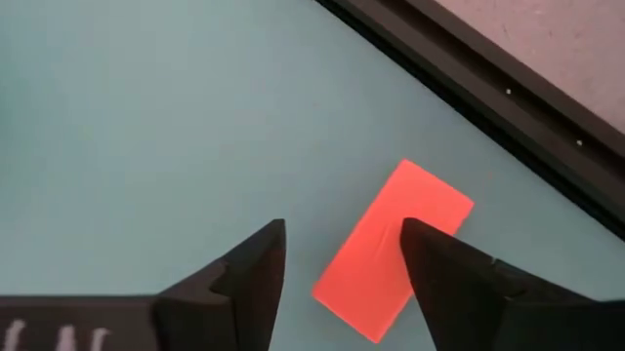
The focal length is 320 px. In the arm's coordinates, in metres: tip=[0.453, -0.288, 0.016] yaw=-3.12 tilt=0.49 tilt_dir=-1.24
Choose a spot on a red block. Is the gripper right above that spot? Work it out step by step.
Red block: pixel (395, 250)
Spot straight below the gripper: (346, 228)
Gap right in the image ≈ 0.016 m
Gap up in the image ≈ -0.006 m
Image right, in the arm's axes = (cos(yaw), sin(yaw)) = (cos(-3.12), sin(-3.12)) = (-1.000, -0.022)
Image up, in the arm's axes = (-sin(yaw), cos(yaw)) = (0.022, -1.000)
Move = gap right × image right + gap up × image up = 0.016 × (-1.000, -0.022) + (-0.006) × (0.022, -1.000) = (-0.016, 0.006) m
New position = tip + move = (0.453, -0.288) + (-0.016, 0.006) = (0.437, -0.282) m
Distance to move = √((-0.016)² + 0.006²) = 0.017 m
Lined up (within 0.02 m)? 0.017 < 0.02, so yes
